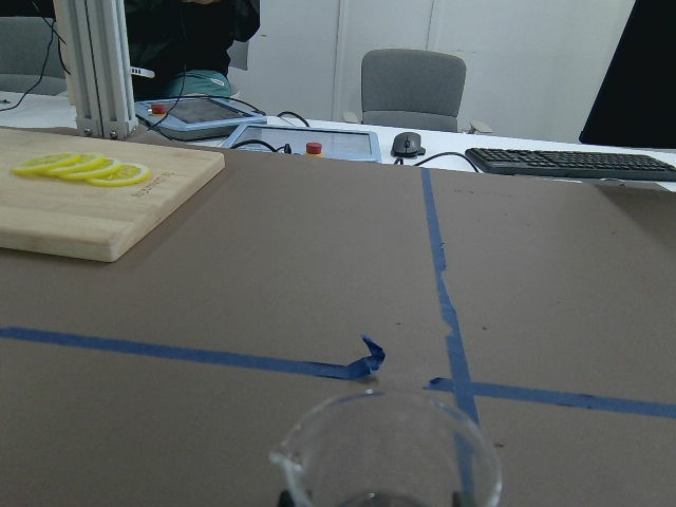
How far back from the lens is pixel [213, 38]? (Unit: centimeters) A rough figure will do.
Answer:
155 centimeters
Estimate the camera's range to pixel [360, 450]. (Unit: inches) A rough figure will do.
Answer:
8 inches
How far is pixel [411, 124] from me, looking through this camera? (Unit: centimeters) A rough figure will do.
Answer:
206 centimeters
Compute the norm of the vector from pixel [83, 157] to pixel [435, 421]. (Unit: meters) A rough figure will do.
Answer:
0.41 meters
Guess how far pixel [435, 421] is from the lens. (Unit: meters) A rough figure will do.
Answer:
0.22 meters
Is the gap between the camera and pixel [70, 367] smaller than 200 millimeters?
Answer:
No
